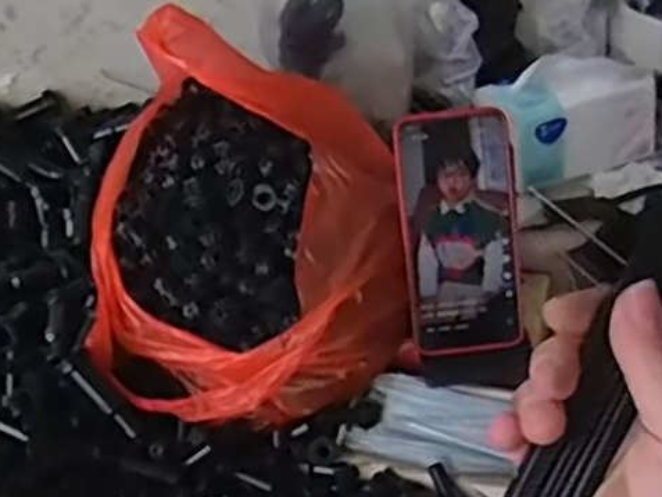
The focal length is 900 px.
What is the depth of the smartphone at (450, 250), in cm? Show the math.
Opposite edges: (450, 109), (474, 356)
Real size across the view: about 17.0 cm
Size in pixels = sqrt((474 - 450)^2 + (356 - 109)^2) = 248 px
Depth = focal length * real size / size in pixels = 900 * 17.0 / 248 = 61.7 cm
